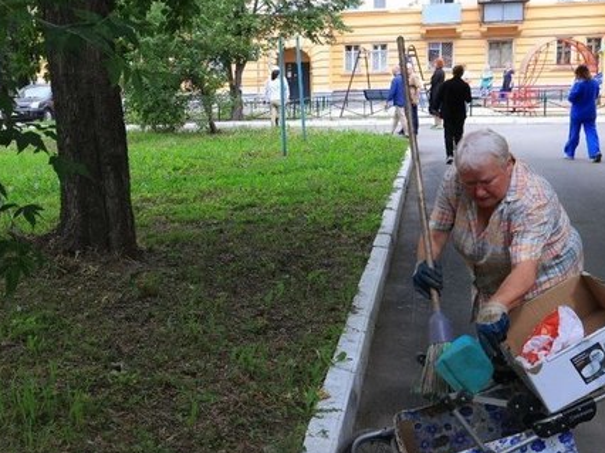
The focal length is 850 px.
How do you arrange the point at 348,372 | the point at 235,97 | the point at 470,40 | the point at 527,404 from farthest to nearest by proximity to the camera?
the point at 470,40
the point at 235,97
the point at 348,372
the point at 527,404

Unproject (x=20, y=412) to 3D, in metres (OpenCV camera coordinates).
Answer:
(-1.39, 0.92, 4.10)

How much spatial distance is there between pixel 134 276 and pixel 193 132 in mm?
15568

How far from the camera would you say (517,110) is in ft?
101

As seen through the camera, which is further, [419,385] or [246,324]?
[246,324]

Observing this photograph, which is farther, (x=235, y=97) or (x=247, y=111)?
(x=247, y=111)

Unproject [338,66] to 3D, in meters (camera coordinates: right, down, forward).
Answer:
(1.88, -8.41, 44.97)

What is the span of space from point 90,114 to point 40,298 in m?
1.47

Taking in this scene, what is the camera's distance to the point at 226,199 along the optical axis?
10627mm

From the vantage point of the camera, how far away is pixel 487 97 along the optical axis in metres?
34.8

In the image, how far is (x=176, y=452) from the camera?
12.7 ft

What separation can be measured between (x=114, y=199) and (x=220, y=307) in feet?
4.77

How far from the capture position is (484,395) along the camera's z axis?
366cm

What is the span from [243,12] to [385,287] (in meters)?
16.5

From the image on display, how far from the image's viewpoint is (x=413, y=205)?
11.6 metres

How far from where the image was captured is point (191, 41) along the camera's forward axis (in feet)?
68.0

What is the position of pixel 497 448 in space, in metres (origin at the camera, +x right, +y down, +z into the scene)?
(0.78, 0.88, 3.39)

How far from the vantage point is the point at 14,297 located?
611 centimetres

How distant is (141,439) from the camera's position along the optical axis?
397 cm

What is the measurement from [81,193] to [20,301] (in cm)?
108

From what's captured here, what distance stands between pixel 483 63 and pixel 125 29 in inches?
1708

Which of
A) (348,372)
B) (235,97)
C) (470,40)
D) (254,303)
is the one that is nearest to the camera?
(348,372)

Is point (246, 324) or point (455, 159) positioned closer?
point (455, 159)
